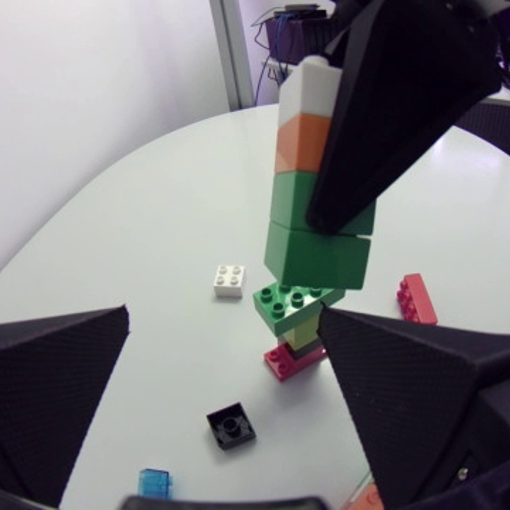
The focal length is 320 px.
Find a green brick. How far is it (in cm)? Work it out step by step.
Location: (313, 259)
Opposite edges: (310, 287), (320, 234)
Size in the image = √((320 - 310)² + (287 - 234)²) = 54 px
Physical size ≈ 1.8 cm
Depth = focal length · physical size / size in the image = 320 · 1.8 / 54 = 10.7 cm
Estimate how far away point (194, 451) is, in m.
0.232
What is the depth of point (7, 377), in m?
0.048
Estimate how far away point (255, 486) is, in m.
0.199
